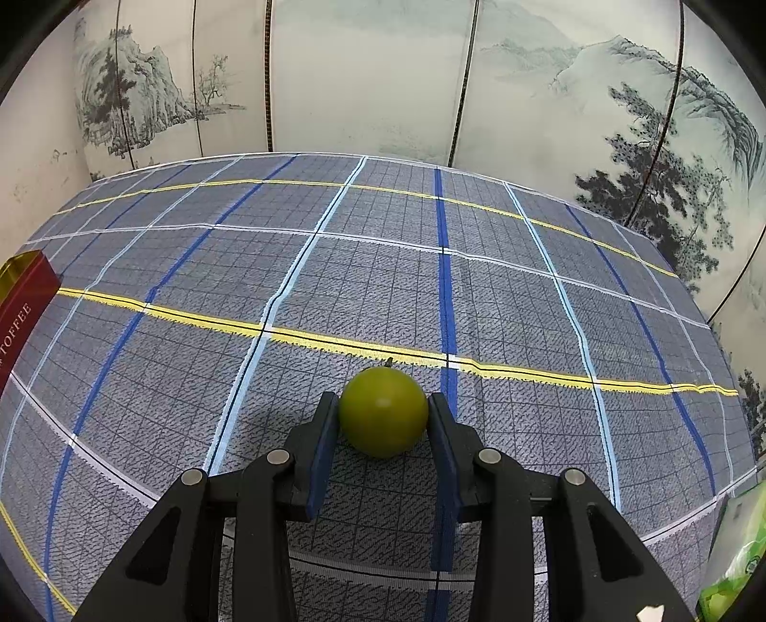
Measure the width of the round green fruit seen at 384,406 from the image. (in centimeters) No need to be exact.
3 centimeters
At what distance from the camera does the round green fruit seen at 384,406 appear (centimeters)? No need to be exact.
10 centimeters
